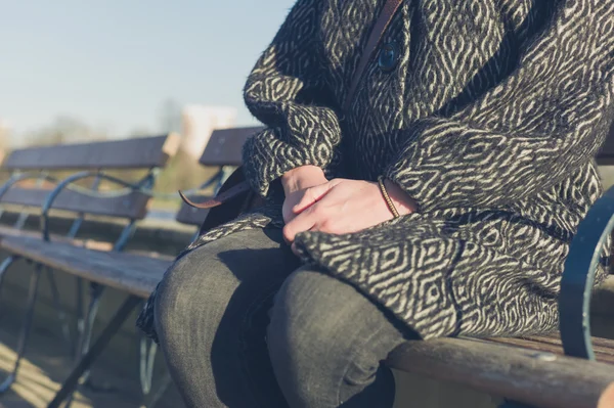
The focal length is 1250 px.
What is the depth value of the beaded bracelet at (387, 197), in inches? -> About 75.5 in.
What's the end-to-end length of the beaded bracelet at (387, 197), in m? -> It's about 0.067 m long.
